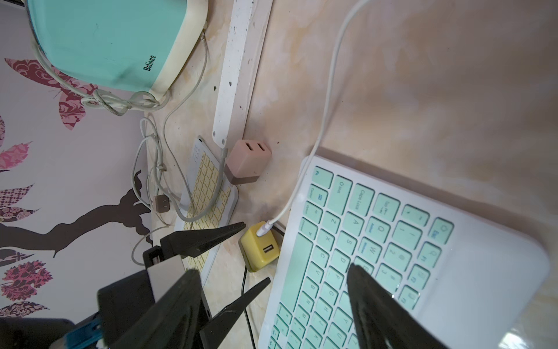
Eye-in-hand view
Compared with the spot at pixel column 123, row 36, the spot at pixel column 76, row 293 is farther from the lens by 263mm.
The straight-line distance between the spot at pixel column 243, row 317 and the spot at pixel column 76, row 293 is 591mm.
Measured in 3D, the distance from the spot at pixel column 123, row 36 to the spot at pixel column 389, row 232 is 412mm.
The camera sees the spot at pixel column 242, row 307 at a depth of 194mm.
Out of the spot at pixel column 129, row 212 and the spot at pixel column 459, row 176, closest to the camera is the spot at pixel column 459, row 176.
